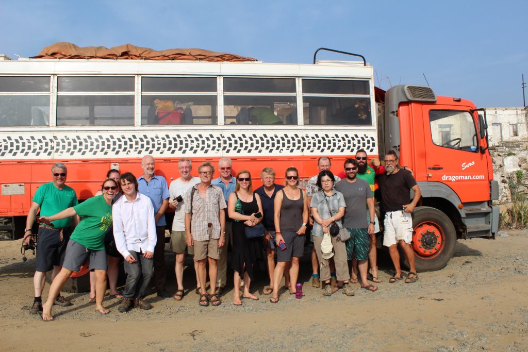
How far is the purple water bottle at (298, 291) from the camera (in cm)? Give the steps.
Opposite edges: (299, 282), (299, 299)
True size: about 23.2 cm
Apparent size = 299 - 282 = 17 px
Focal length: about 380 px
Depth = focal length * true size / apparent size = 380 * 23.2 / 17 = 518.6 cm
